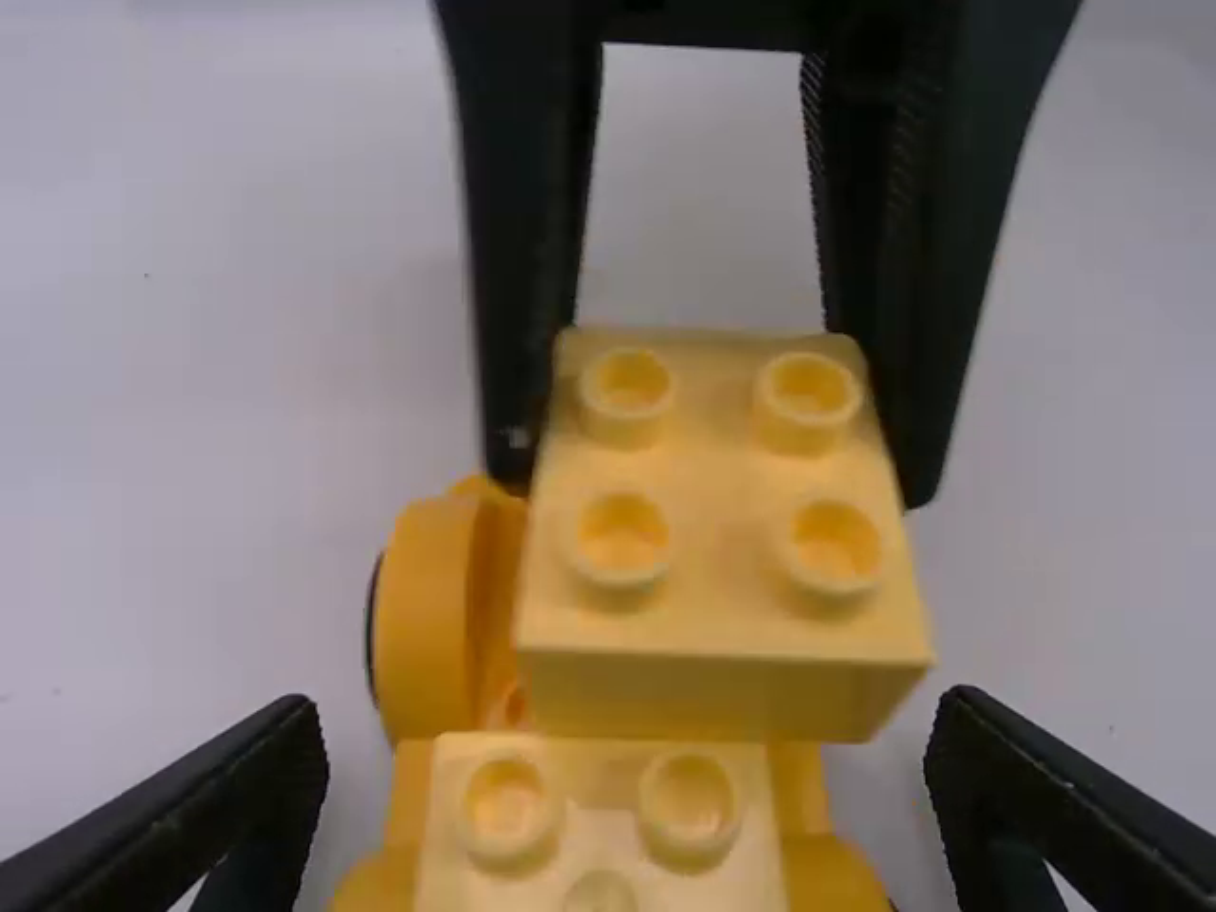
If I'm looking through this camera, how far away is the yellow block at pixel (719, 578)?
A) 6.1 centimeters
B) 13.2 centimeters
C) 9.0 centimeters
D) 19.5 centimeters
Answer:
A) 6.1 centimeters
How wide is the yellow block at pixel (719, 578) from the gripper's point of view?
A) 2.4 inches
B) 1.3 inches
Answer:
B) 1.3 inches
